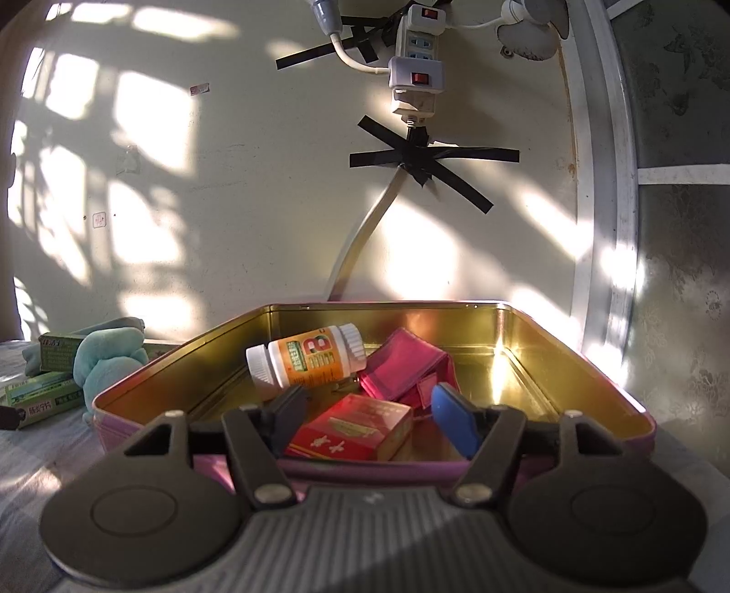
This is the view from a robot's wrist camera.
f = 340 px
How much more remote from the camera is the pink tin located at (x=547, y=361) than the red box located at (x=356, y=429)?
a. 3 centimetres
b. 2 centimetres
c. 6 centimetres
c. 6 centimetres

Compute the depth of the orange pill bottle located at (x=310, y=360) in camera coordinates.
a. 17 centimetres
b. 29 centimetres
b. 29 centimetres

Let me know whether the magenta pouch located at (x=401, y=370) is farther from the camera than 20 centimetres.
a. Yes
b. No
a. Yes

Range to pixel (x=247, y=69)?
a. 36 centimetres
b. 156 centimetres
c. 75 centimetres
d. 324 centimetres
a. 36 centimetres

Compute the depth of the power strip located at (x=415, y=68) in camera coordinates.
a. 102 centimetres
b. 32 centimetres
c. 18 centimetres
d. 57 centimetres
b. 32 centimetres

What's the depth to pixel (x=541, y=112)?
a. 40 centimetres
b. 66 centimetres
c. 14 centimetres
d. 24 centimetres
a. 40 centimetres

